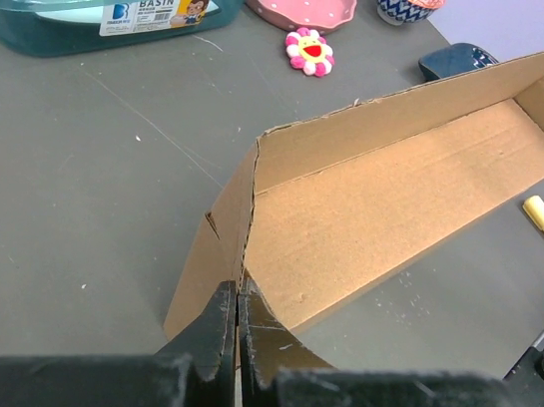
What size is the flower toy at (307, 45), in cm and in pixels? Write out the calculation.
Real size: about 7.0 cm
Edge pixels: (301, 28), (318, 76)
Apparent size = sqrt((318 - 301)^2 + (76 - 28)^2) = 51 px
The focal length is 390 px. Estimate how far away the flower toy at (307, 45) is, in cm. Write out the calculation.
Distance = focal length * real size / apparent size = 390 * 7.0 / 51 = 53.5 cm
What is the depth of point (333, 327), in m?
0.366
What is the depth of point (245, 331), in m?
0.094
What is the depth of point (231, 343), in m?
0.089
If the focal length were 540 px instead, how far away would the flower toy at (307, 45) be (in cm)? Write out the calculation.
Distance = focal length * real size / apparent size = 540 * 7.0 / 51 = 74.1 cm
